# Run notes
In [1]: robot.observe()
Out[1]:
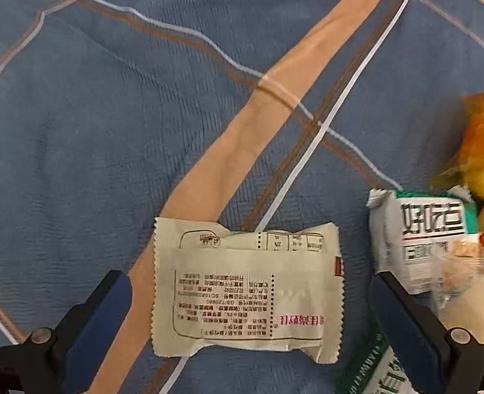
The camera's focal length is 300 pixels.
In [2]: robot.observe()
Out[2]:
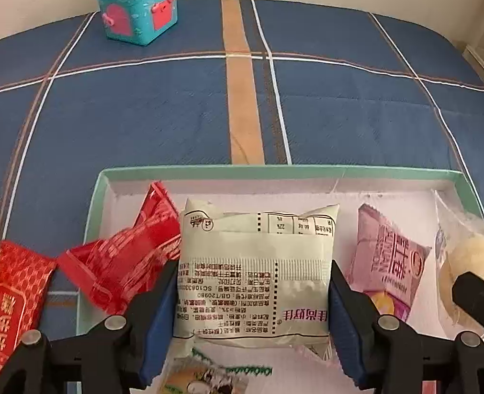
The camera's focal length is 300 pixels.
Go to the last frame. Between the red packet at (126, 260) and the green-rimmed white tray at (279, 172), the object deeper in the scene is the green-rimmed white tray.
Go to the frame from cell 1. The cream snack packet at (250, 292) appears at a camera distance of 11.4 cm.
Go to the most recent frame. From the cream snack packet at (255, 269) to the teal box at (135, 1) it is 28.8 cm.
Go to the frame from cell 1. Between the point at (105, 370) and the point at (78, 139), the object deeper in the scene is the point at (78, 139).
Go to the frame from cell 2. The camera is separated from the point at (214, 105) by 24.8 cm.
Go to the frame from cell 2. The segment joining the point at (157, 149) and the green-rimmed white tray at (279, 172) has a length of 9.7 cm.
